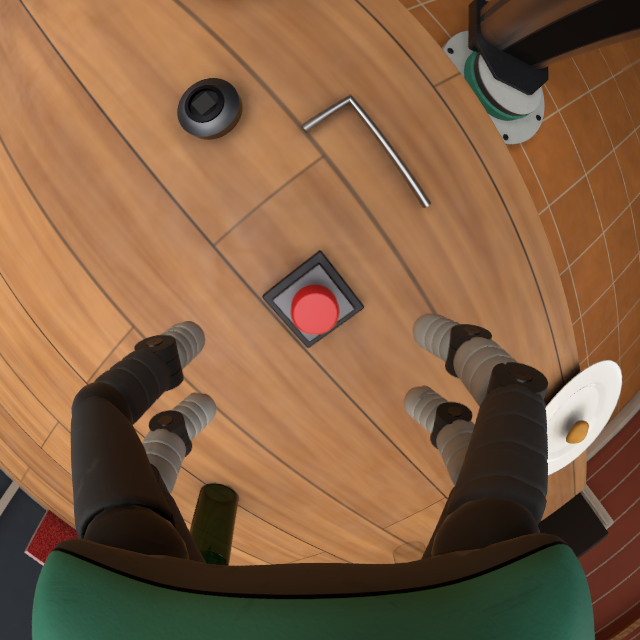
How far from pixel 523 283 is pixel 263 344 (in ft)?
0.980

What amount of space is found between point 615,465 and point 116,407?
287.1 centimetres

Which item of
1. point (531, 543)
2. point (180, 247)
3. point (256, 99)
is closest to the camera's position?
point (531, 543)

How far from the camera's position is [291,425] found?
0.353 m

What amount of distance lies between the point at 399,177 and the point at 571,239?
135.2 centimetres

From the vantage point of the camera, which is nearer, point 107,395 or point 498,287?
point 107,395

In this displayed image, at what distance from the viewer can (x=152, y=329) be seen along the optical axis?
29.7 cm

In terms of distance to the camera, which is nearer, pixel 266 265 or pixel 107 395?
pixel 107 395

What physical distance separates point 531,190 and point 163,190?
4.238 ft

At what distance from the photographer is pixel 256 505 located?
1.365ft

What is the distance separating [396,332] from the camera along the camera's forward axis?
1.031 feet

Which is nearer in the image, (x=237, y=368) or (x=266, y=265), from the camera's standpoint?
(x=266, y=265)

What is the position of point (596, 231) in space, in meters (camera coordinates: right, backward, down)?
(1.340, -1.034, -0.429)

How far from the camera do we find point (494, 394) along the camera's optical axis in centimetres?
7.0

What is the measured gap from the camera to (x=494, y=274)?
0.295m

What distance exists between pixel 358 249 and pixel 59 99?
375 millimetres

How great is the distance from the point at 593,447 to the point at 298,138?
277.7cm

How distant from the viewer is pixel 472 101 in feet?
0.739

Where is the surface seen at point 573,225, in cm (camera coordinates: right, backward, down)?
(114.4, -102.3, -42.6)

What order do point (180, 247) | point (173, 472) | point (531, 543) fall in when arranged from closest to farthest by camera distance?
point (531, 543) < point (173, 472) < point (180, 247)

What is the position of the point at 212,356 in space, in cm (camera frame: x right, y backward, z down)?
(-11.4, -31.3, 3.9)

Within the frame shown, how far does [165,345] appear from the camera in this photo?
0.099m

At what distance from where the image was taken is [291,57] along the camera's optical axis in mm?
206
